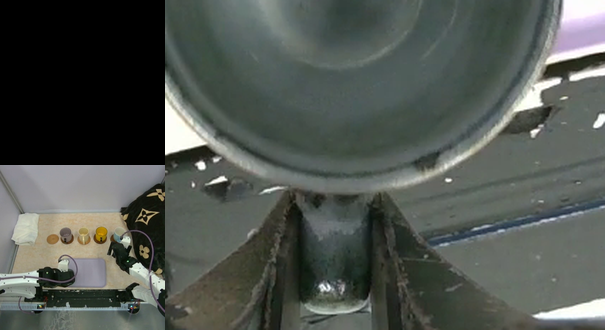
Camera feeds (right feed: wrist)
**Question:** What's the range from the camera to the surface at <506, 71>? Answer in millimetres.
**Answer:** 121 millimetres.

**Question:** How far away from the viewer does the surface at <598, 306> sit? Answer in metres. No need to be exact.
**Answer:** 0.27 metres.

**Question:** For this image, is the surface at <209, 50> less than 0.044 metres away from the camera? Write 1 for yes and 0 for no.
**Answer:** 0

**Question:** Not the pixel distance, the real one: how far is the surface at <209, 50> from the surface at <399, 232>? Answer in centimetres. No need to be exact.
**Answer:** 5 centimetres.

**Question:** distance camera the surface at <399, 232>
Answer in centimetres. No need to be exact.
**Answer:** 11 centimetres.

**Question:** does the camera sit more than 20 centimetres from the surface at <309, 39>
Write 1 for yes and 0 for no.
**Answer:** 0

